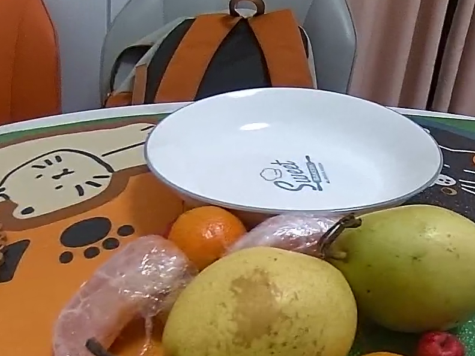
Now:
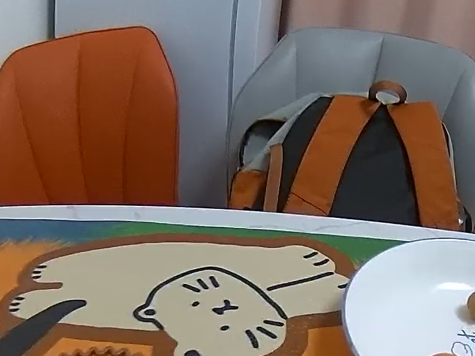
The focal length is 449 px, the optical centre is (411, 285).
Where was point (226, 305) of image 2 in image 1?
[64, 172]
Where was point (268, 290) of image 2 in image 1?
[102, 156]
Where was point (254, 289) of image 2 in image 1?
[91, 157]
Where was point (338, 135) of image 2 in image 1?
[199, 48]
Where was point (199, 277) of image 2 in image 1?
[46, 158]
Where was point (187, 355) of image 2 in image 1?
[23, 211]
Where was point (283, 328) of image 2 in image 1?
[108, 178]
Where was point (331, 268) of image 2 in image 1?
hidden
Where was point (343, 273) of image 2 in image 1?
hidden
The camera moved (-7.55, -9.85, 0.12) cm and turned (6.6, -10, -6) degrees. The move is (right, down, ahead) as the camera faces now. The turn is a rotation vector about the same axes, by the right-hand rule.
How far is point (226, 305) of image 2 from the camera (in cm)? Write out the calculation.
Match in image 1: (64, 172)
Lens distortion: too large to triangulate
Estimated depth ≈ 32.4 cm
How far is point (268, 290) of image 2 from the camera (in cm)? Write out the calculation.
Match in image 1: (102, 156)
Lens distortion: too large to triangulate
Estimated depth ≈ 34.7 cm
